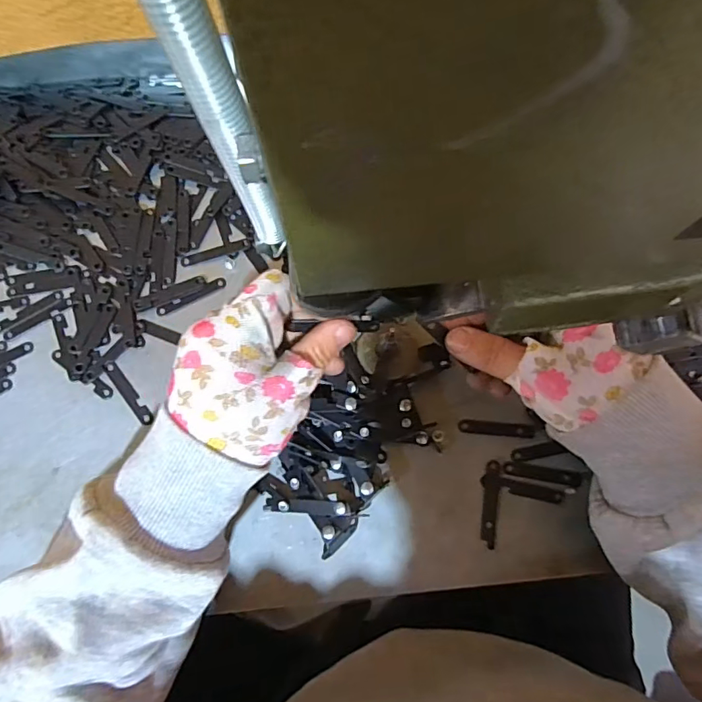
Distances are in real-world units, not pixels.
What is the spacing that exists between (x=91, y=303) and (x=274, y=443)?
0.196 meters

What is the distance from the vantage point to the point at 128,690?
0.798 feet

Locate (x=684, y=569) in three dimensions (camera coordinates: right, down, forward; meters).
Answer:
(0.168, 0.110, 0.253)

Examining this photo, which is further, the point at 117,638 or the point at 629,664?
the point at 629,664

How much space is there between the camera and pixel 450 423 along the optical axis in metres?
0.339

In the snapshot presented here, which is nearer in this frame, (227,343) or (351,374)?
(227,343)

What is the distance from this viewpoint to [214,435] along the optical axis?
9.16 inches

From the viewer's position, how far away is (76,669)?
215 millimetres

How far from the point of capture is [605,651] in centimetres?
44.4

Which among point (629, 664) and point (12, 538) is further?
point (629, 664)

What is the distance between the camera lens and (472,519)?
32.2 cm

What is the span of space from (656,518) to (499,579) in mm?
111

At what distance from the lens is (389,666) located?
324mm

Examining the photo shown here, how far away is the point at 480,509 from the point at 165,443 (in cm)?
20.0

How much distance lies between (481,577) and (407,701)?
3.18 inches

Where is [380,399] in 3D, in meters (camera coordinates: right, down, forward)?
(0.019, 0.032, 0.332)

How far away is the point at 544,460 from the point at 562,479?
16mm

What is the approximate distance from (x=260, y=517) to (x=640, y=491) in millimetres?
217

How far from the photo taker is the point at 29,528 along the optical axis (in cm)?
32.2

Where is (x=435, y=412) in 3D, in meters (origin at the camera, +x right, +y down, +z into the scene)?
(0.058, 0.041, 0.341)

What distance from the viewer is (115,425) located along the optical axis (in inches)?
13.22

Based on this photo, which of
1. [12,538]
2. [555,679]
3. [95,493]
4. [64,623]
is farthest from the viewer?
[12,538]

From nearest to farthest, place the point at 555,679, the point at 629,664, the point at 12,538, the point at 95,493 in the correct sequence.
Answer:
the point at 95,493, the point at 555,679, the point at 12,538, the point at 629,664
